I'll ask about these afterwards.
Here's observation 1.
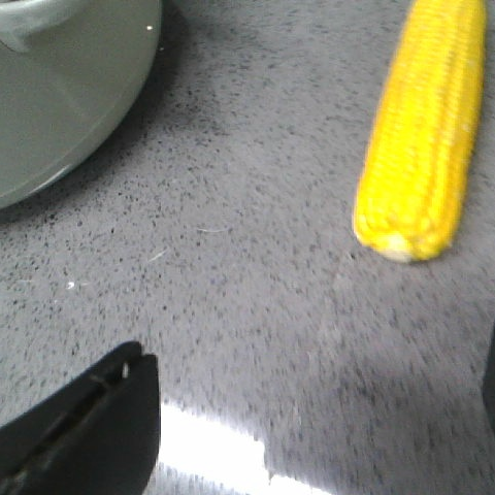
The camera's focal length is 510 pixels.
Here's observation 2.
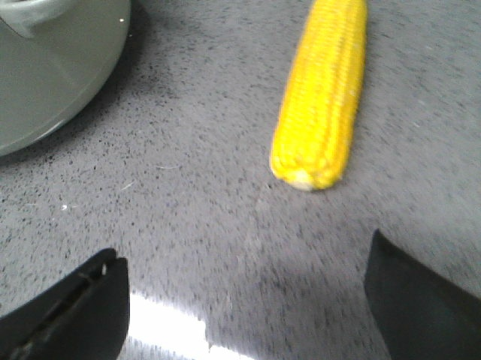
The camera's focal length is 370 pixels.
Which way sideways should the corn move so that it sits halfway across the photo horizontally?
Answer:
left
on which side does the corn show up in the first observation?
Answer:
right
